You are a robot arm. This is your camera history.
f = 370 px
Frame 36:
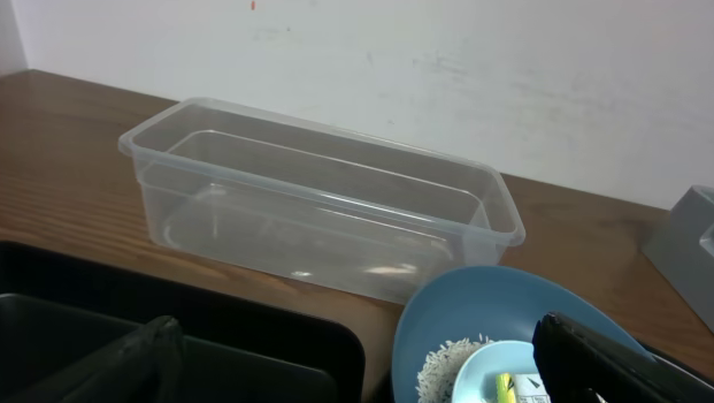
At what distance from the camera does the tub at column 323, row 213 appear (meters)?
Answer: 0.281
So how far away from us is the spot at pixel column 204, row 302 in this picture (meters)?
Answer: 0.250
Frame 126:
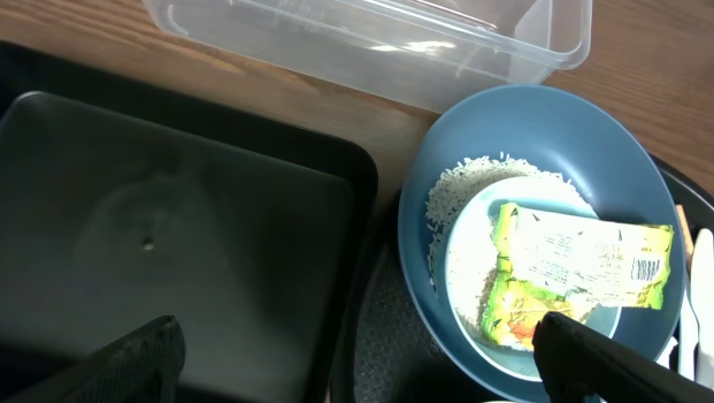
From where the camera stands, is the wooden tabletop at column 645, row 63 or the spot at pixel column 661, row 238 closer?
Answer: spot at pixel column 661, row 238
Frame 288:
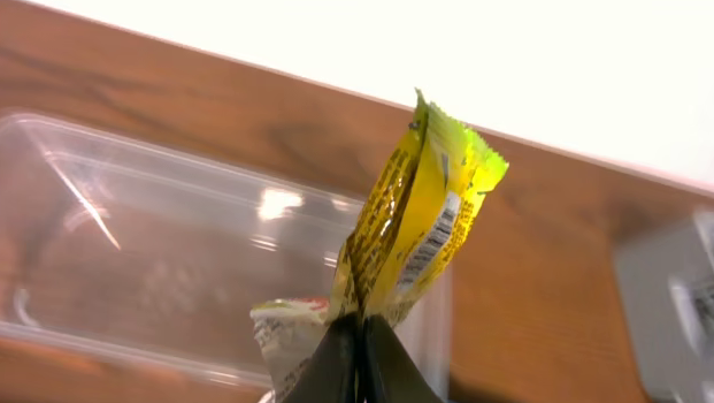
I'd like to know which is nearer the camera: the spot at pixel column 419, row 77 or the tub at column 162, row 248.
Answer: tub at column 162, row 248
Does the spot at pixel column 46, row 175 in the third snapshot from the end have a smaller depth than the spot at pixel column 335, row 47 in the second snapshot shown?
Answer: No.
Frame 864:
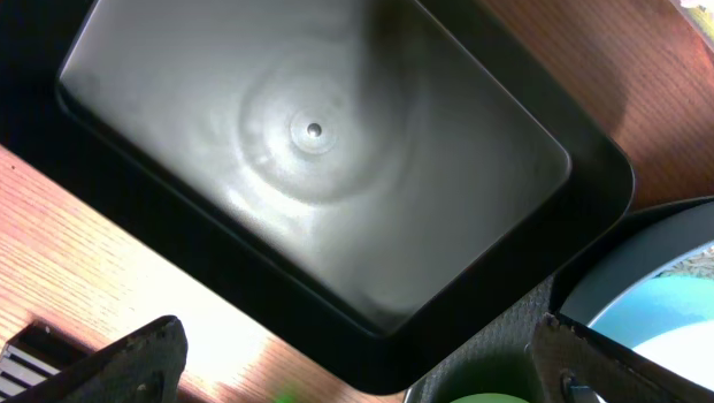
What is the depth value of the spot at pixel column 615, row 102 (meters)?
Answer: 0.194
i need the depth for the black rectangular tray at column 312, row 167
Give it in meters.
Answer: 0.217
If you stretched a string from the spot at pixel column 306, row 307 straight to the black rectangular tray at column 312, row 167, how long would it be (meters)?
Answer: 0.090
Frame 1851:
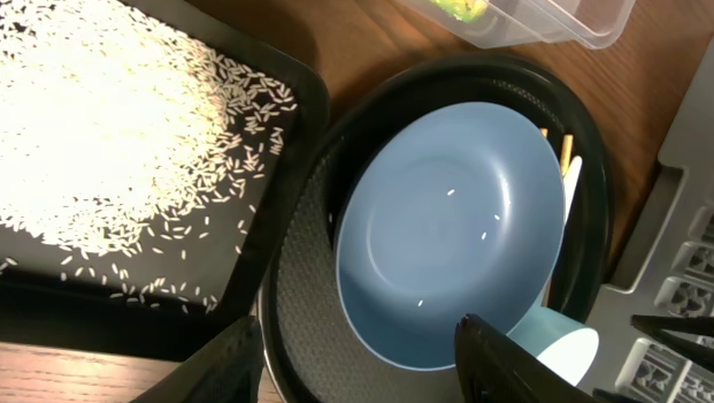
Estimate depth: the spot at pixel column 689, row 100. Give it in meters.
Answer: 0.407
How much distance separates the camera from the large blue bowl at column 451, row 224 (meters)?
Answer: 0.317
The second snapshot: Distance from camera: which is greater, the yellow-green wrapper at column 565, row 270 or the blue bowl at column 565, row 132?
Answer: blue bowl
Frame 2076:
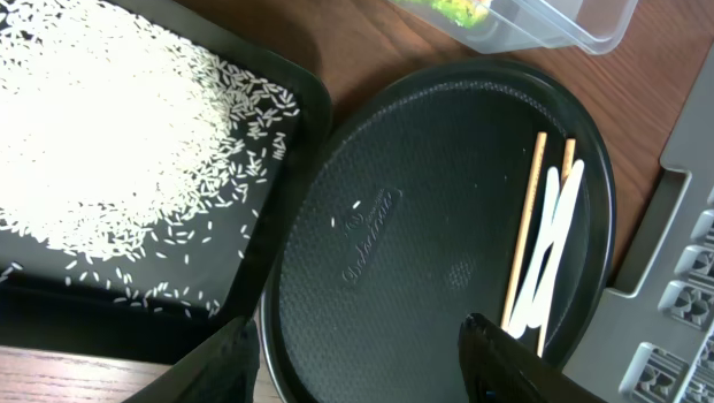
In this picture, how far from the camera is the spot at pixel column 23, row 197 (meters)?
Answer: 0.203
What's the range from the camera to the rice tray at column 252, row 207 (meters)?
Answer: 0.251
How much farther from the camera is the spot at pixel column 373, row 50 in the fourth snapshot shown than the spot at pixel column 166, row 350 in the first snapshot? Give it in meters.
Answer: 0.106
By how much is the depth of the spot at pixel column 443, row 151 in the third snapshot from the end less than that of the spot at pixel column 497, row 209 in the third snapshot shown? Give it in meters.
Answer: 0.230
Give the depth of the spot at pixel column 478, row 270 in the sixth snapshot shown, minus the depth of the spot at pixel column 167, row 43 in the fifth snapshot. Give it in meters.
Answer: 0.132
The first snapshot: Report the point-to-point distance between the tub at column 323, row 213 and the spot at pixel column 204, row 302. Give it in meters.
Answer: 0.102
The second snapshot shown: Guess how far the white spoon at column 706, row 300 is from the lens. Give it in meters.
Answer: 0.279
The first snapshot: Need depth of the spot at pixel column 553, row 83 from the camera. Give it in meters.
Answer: 0.541
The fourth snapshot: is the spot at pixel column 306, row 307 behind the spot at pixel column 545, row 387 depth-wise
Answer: Yes.
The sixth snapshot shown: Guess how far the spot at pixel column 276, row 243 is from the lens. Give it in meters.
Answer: 0.250
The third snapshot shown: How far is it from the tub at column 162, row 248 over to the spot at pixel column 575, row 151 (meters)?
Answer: 0.520
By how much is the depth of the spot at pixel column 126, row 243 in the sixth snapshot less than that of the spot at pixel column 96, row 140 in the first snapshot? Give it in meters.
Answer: 0.238
